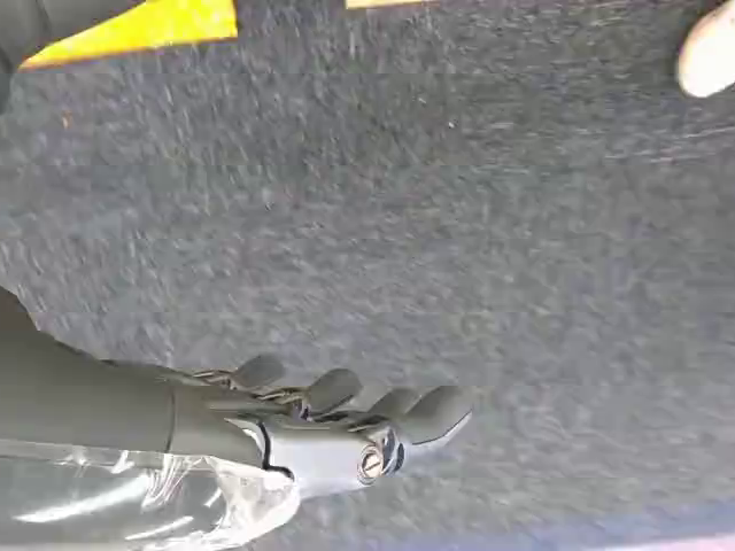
Q: How much distance separates the camera from point column 322, row 188? Measure in centimetres.
A: about 72.2 centimetres
Q: Would you say point column 640, row 92 lies more than 200 centimetres from where the camera is?
A: no
Q: Is point column 629, row 156 more distant from the camera than 60 centimetres?
A: yes
Q: Measure point column 629, row 156 to point column 211, row 149, straight line. Measure in centimetres.
A: about 61.7 centimetres
Q: How far away from the viewer does point column 211, row 149 sit? Measure in centimetres.
A: about 68.0 centimetres
Q: Tell me which of point column 605, row 396 and point column 536, row 36 sits nearer to the lens.
A: point column 536, row 36
Q: How far off is point column 276, row 206 from whoever took this picture? Measure in centimetres.
A: about 72.1 centimetres
